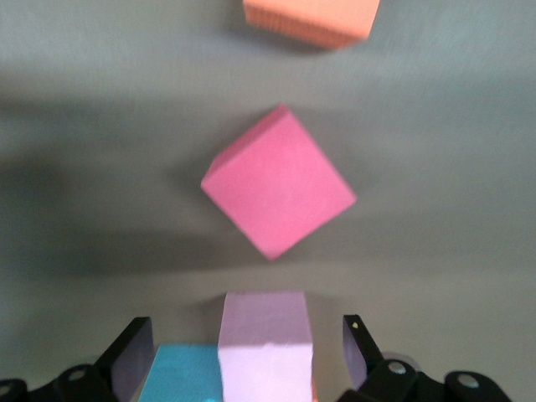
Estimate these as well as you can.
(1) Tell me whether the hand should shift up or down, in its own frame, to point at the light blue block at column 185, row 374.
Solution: Down.
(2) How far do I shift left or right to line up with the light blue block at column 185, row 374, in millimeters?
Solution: 53 millimetres left.
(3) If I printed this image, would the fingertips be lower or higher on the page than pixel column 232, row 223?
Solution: Lower.
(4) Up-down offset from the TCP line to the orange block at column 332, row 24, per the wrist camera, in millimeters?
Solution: 142 millimetres up.
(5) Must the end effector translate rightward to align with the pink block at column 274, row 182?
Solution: Yes.
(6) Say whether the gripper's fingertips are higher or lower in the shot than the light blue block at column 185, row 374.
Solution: Higher.
